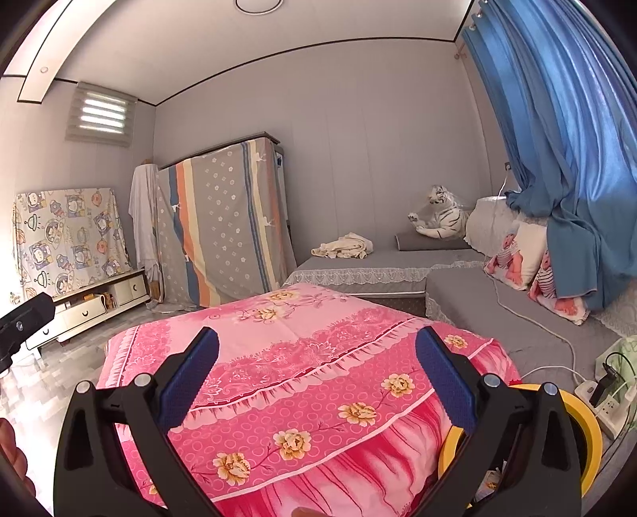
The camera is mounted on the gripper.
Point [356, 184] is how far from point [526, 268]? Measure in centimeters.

The distance is about 183.6 centimeters.

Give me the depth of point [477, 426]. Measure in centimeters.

Looks like 4.6 centimeters.

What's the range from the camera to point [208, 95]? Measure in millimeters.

About 2538 millimeters from the camera.

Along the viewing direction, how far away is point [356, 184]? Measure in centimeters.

Depth: 240.6 centimeters.

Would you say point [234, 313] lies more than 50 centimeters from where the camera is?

yep

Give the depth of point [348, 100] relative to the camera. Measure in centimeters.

Approximately 224.4 centimeters.

